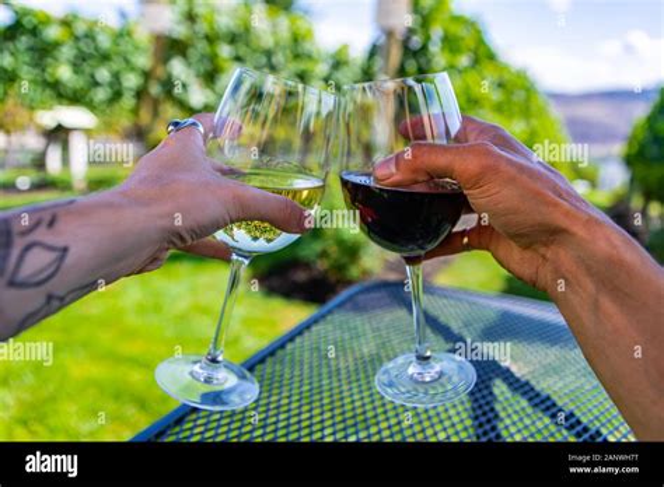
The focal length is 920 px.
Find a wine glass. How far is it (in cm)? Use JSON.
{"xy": [268, 161], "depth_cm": 58.7}
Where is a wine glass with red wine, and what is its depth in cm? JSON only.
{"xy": [406, 213], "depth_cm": 59.3}
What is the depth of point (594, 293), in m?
0.559
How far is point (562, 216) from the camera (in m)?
0.564
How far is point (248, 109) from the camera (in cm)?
57.7
